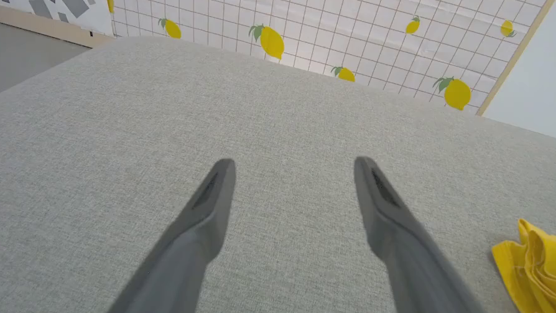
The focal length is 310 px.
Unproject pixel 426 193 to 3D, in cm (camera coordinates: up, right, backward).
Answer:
(-3.3, 13.3, -26.8)

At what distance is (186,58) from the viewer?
413 mm

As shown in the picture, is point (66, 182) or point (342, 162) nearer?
point (66, 182)

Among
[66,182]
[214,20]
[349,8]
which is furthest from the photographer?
[214,20]

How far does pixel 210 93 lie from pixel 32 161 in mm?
176

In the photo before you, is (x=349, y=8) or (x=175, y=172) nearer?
(x=175, y=172)

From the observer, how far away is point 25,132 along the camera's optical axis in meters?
0.260

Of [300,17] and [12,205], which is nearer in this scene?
[12,205]

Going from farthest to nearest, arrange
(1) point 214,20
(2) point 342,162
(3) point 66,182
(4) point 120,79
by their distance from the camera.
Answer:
(1) point 214,20 > (4) point 120,79 > (2) point 342,162 > (3) point 66,182

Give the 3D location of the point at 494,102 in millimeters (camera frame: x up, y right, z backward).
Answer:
(193, 775, -1048)

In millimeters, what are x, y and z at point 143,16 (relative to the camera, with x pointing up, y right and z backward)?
(467, -448, -986)

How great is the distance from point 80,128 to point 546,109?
1362mm

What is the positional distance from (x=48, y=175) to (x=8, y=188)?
2.6 cm

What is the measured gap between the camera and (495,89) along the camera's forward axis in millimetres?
857

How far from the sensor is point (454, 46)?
2.678ft

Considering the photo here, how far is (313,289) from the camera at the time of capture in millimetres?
194

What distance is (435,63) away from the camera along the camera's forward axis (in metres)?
0.857

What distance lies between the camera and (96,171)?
0.779 ft

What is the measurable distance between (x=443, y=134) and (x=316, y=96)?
0.159 meters

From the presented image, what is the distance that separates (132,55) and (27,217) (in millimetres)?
269

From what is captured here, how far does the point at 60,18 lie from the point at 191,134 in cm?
116.0

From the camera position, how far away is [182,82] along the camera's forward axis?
1.166 feet

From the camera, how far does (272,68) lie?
441 mm
